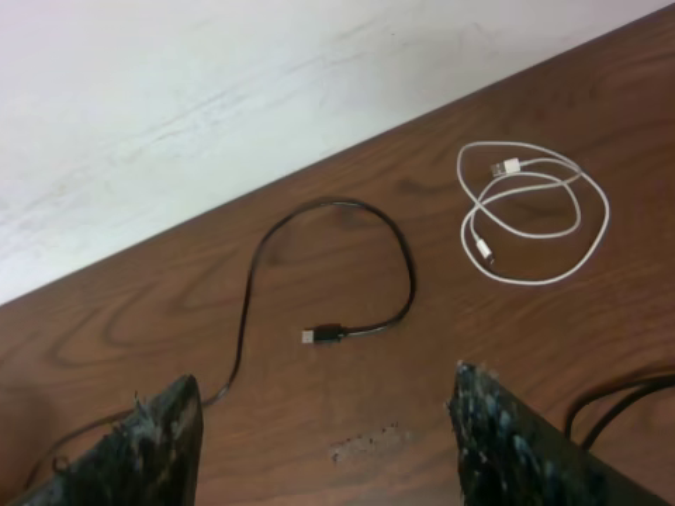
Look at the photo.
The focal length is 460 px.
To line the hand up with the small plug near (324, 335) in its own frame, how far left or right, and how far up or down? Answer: Move the gripper 0.7cm right and 20.6cm down.
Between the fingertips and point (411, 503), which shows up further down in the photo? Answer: In the photo, point (411, 503) appears further down.
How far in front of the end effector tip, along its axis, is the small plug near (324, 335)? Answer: Estimated 32.4cm.
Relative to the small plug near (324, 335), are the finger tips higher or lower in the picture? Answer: The finger tips are lower in the picture.
